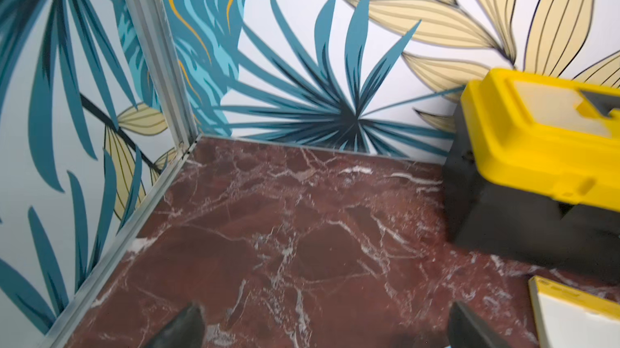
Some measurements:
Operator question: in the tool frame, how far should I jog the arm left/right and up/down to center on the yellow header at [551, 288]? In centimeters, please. 26.9 cm right, 18.7 cm down.
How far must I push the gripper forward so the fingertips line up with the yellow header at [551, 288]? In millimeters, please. 160 mm.
